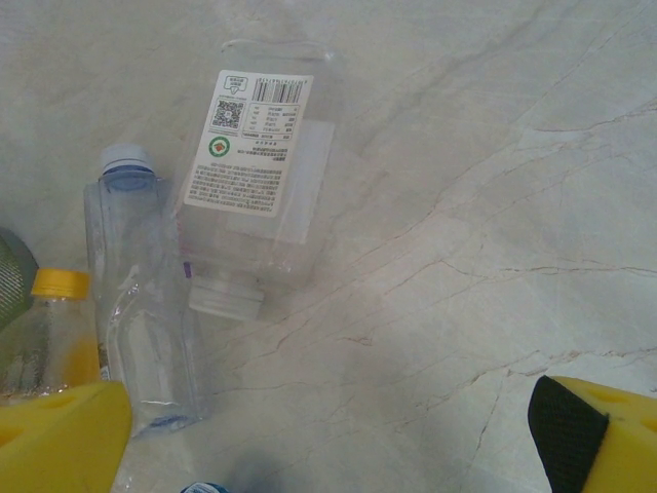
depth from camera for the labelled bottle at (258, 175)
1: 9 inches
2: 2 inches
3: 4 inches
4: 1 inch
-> 1: 9 inches
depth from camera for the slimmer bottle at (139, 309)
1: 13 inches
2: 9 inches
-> 2: 9 inches
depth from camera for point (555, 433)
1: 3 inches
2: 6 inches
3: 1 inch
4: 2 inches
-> 1: 3 inches
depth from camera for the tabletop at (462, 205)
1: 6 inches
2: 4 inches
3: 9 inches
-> 3: 9 inches
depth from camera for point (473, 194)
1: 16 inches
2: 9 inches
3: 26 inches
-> 2: 9 inches
